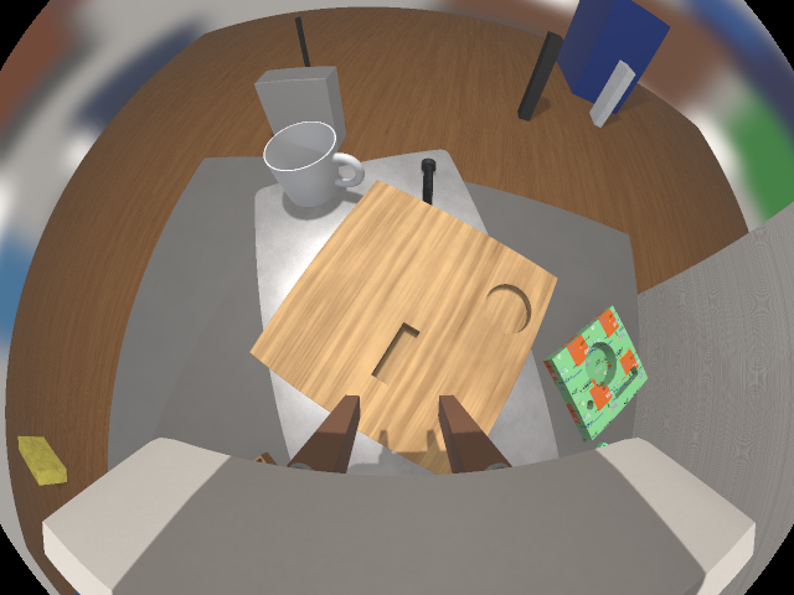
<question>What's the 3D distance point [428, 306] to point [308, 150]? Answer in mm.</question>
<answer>Around 241 mm</answer>
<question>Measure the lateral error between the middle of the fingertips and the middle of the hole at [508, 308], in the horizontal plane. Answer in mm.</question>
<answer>Around 125 mm</answer>
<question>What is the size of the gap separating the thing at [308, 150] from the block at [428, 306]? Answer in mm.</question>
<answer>Around 14 mm</answer>
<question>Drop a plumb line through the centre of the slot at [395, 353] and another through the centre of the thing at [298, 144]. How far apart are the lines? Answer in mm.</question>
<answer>Around 228 mm</answer>
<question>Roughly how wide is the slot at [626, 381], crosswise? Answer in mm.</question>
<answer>Around 13 mm</answer>
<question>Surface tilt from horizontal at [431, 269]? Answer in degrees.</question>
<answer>Around 0°</answer>
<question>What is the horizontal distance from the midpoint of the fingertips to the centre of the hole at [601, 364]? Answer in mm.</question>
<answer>Around 221 mm</answer>
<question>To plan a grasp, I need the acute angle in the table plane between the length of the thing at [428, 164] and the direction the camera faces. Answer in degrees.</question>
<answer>Around 2°</answer>
